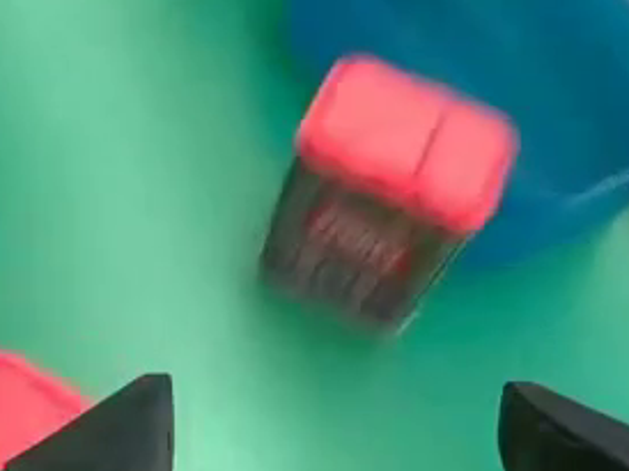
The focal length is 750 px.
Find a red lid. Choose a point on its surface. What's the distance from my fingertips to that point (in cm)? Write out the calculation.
Where the fingertips would meet: at (347, 407), depth: about 10.9 cm
Red lid: at (398, 139), depth: about 23.0 cm
Forward = object depth - fingertip depth = 23.0 - 10.9 = 12.1 cm
Right of the fingertips: about 2.7 cm
Down from the fingertips: about -6.2 cm
Distance = sqrt(forward^2 + right^2 + down^2) = sqrt(12.1^2 + 2.7^2 + (-6.2)^2) = 13.9 cm
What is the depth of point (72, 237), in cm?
28.5
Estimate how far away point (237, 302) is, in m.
0.285
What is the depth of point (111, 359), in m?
0.264
